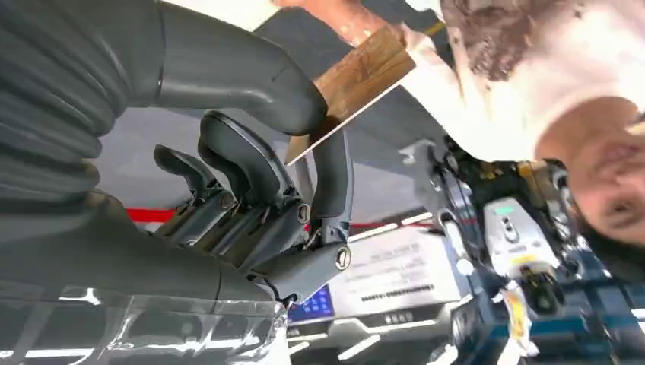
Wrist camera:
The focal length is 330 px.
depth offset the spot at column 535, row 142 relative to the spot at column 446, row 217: -116.9 cm
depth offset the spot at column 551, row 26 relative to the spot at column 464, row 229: -115.2 cm
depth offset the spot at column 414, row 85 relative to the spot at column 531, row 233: -82.5 cm
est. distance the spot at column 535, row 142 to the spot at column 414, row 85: 24.7 cm
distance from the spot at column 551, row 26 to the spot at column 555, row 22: 0.9 cm
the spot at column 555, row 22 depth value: 55.1 cm
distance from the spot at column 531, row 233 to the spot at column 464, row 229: 31.1 cm
